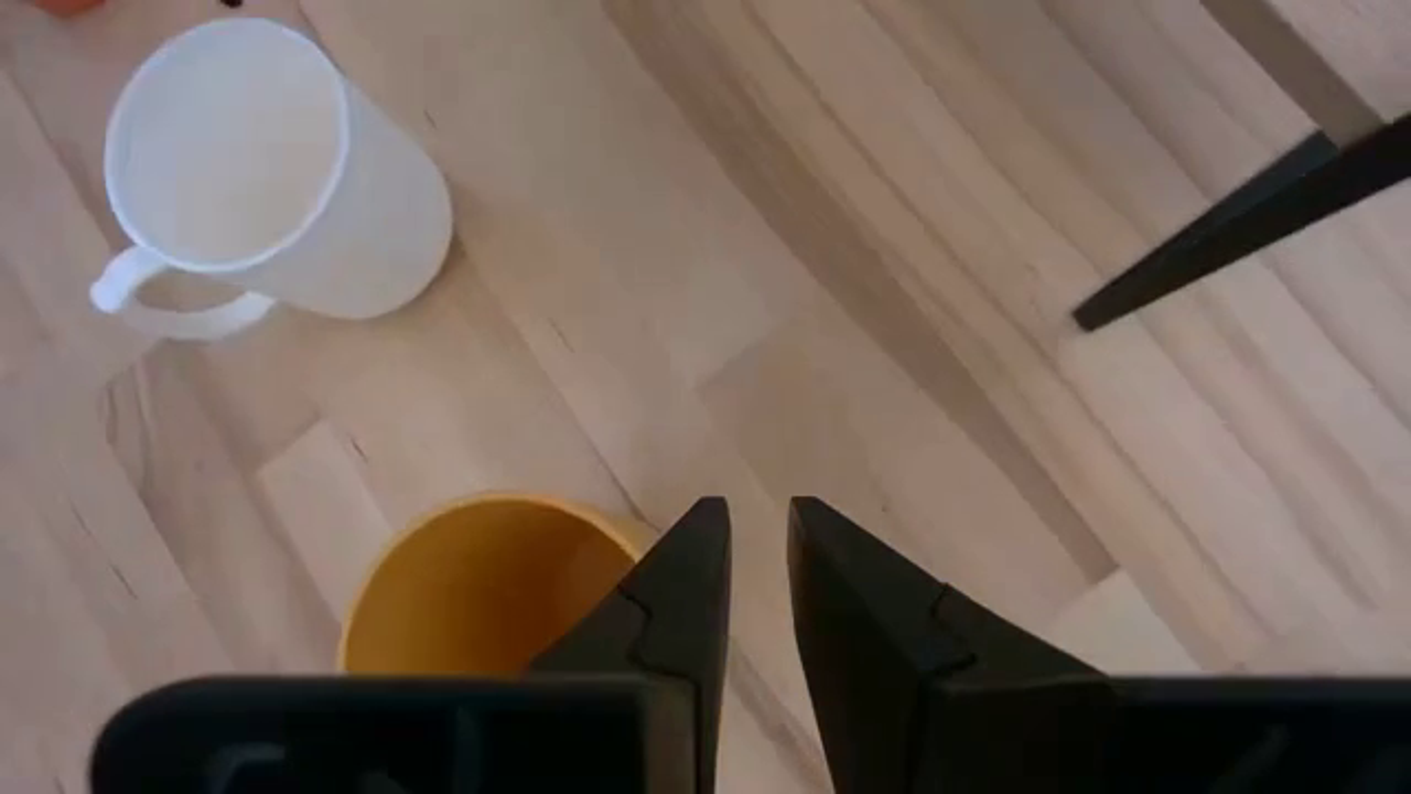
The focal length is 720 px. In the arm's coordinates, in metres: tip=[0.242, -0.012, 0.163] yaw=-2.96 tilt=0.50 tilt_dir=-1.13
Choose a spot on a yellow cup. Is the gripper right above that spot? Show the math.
Yellow cup: pixel (475, 583)
Spot straight below the gripper: (788, 502)
Offset right in the picture ≈ -0.096 m
Offset up in the picture ≈ -0.024 m
Picture right, in the arm's axes = (cos(yaw), sin(yaw)) = (cos(-2.96), sin(-2.96)) = (-0.984, -0.181)
Picture up, in the arm's axes = (-sin(yaw), cos(yaw)) = (0.181, -0.984)
Move = offset right · picture right + offset up · picture up = -0.096 · (-0.984, -0.181) + (-0.024) · (0.181, -0.984) = (0.090, 0.041) m
Goal = tip + move = (0.242, -0.012) + (0.090, 0.041) = (0.332, 0.029) m
Distance to move = √(0.090² + 0.041²) = 0.099 m
Lined up (within 0.02 m)? 0.099 ≥ 0.02, so no
